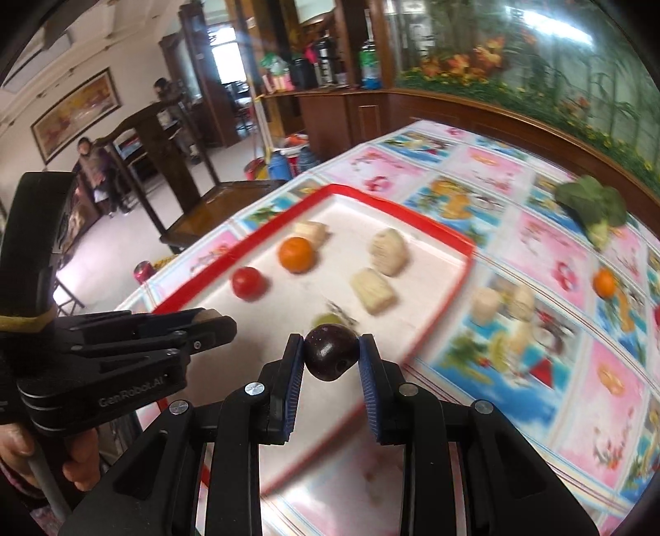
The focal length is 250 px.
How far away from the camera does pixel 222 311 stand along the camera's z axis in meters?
0.235

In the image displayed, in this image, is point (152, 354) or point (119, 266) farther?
point (119, 266)

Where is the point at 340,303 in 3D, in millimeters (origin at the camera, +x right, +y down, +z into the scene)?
(11, 24, 220)

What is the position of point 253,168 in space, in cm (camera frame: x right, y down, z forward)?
(-66.0, -94.7, 205.4)

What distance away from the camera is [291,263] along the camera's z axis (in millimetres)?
237

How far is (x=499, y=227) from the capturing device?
0.255m

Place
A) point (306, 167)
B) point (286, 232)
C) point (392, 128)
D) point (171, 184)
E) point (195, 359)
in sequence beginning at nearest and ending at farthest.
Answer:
point (195, 359)
point (286, 232)
point (171, 184)
point (392, 128)
point (306, 167)

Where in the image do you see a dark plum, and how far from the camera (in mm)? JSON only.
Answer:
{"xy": [331, 351], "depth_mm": 109}

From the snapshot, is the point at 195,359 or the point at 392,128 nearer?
the point at 195,359

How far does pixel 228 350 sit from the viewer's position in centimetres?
20.4

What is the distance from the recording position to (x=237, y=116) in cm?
309.4

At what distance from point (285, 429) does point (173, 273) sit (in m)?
0.281

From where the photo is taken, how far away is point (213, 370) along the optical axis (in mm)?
193

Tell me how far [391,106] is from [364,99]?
15.4cm

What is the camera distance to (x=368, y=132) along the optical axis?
1288 millimetres

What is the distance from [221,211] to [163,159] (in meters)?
0.332

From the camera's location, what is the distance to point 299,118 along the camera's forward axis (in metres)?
1.840

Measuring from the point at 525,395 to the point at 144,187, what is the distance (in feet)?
13.062
